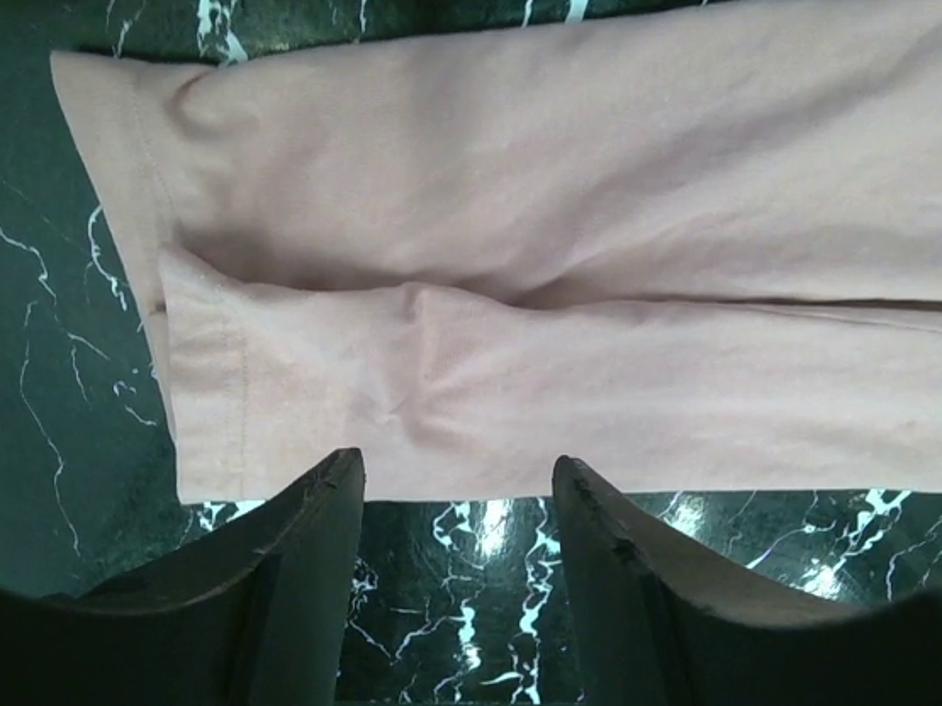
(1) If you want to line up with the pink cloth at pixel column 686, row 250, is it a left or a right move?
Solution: Right
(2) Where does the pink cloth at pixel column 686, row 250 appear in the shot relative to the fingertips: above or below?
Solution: Above
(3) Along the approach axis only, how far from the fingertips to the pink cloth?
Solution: 10.9 cm
